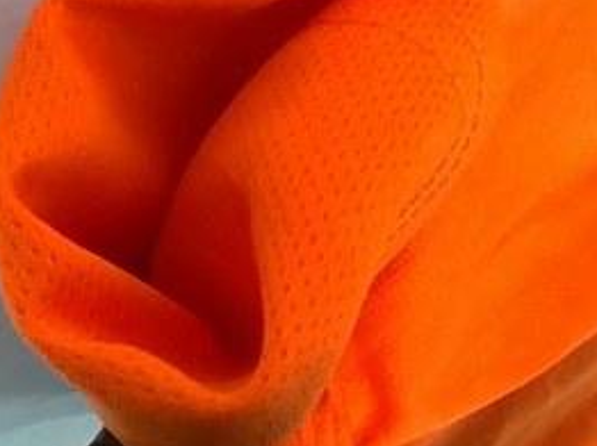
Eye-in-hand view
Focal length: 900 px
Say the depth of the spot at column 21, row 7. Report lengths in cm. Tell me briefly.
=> It's 9.4 centimetres away.
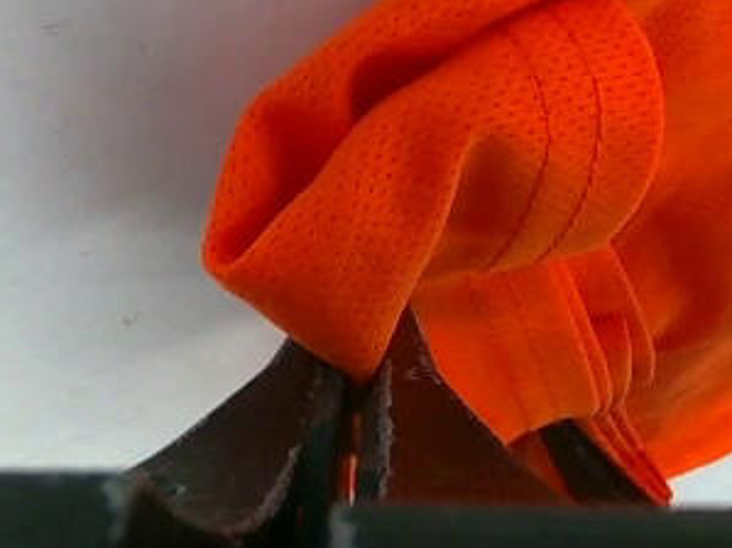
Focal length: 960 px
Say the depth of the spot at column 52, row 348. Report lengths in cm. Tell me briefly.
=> It's 14.8 centimetres away.
